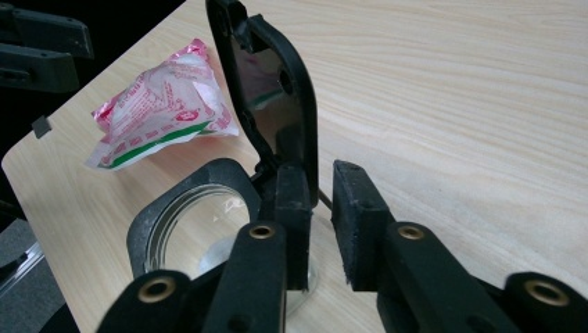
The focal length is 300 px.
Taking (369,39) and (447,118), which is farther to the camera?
(369,39)

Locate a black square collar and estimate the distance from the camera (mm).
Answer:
(208, 172), 165 mm

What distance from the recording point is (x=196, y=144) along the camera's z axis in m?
0.304

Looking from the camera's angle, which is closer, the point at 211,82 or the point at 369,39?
the point at 211,82

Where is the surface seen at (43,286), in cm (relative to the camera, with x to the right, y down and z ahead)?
(-90.6, 43.6, 108.5)

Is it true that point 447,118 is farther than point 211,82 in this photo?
No

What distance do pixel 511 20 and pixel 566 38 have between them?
4.6 centimetres

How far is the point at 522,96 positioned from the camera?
226mm

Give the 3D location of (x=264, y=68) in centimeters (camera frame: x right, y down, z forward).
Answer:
(-1.0, -3.3, 10.1)

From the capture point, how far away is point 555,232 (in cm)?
17.4

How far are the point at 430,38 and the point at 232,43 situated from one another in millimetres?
237

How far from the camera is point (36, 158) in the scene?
378 millimetres

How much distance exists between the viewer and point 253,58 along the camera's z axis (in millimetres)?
108

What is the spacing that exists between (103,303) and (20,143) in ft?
1.027

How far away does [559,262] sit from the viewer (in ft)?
0.545

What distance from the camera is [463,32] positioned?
0.277 metres

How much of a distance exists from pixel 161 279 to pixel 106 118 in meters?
0.366

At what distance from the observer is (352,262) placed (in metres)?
0.079
